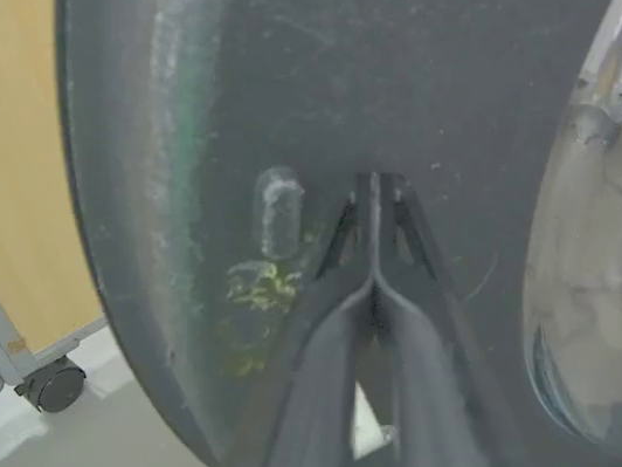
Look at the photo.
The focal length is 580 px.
i need the depth for the surface at (x=19, y=119)
[A] 634 millimetres
[B] 1863 millimetres
[C] 370 millimetres
[D] 1087 millimetres

[A]

i need the depth for the surface at (x=68, y=418)
[A] 485 millimetres
[B] 779 millimetres
[C] 1251 millimetres

[B]

i need the depth for the surface at (x=37, y=183)
[A] 676 millimetres
[B] 1077 millimetres

[A]

i need the depth for the surface at (x=5, y=427)
[A] 383 millimetres
[B] 789 millimetres

[B]

i need the depth for the surface at (x=5, y=103)
[A] 1182 millimetres
[B] 618 millimetres
[C] 2260 millimetres

[B]

Tell me the distance between the surface at (x=37, y=183) and the surface at (x=5, y=427).
[A] 169 millimetres
[B] 87 millimetres
[C] 627 millimetres
[D] 325 millimetres

[D]

How far is the surface at (x=68, y=418) from the surface at (x=19, y=119)?
[A] 685 millimetres
[B] 207 millimetres
[C] 114 millimetres
[D] 377 millimetres

[D]

